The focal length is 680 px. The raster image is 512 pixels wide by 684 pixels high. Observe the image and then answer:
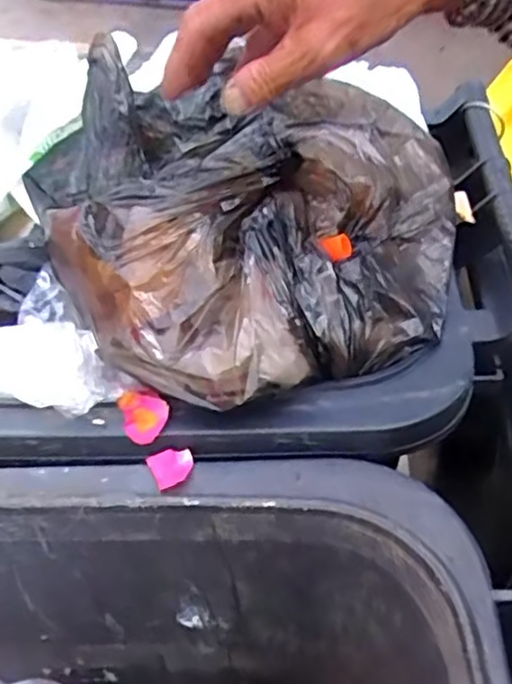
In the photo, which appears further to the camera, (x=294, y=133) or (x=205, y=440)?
(x=294, y=133)

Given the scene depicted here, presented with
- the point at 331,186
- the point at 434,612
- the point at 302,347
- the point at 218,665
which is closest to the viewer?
the point at 434,612

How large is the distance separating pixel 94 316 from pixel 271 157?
17.6cm

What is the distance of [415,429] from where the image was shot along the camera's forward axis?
46.8 cm

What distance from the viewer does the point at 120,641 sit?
0.609 meters

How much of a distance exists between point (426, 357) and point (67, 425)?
263 mm

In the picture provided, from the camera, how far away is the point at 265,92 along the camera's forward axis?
1.331 ft

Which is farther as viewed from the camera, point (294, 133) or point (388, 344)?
point (294, 133)

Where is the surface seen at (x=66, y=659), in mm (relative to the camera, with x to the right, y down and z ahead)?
(-181, 302, 629)

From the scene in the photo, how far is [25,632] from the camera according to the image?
0.594 metres

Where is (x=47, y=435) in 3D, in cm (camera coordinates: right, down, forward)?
(-14.7, 6.6, 47.8)

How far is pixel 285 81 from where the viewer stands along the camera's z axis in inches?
15.79

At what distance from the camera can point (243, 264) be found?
18.46 inches

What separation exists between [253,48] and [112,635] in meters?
0.499

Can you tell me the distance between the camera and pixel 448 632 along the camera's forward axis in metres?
0.383

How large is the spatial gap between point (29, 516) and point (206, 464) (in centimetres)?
12.4

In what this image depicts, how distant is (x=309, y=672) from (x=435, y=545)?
258mm

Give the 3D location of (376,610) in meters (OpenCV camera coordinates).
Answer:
(0.086, 0.191, 0.465)

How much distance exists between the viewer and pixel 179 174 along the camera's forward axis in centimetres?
50.6

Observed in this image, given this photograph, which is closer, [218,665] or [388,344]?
[388,344]

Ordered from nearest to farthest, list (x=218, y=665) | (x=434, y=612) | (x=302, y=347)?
1. (x=434, y=612)
2. (x=302, y=347)
3. (x=218, y=665)

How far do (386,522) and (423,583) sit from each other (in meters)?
0.043

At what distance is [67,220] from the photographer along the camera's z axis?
47.9 cm
